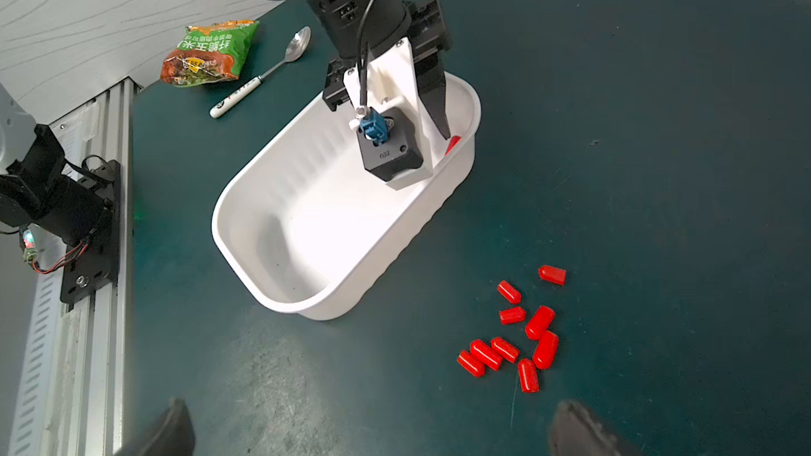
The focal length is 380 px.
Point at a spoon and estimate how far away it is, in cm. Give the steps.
Location: (302, 38)
Edges: (215, 118), (311, 33)
Apparent size = sqrt((311 - 215)^2 + (118 - 33)^2) = 128 px
Real size: about 18.8 cm
Distance = focal length * real size / apparent size = 380 * 18.8 / 128 = 55.8 cm
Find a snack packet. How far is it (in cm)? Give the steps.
Location: (209, 57)
Edges: (165, 59), (248, 48)
Apparent size = sqrt((248 - 165)^2 + (59 - 48)^2) = 84 px
Real size: about 12.4 cm
Distance = focal length * real size / apparent size = 380 * 12.4 / 84 = 56.1 cm
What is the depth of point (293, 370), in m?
0.328
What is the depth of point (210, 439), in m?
0.317
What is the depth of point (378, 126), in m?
0.221
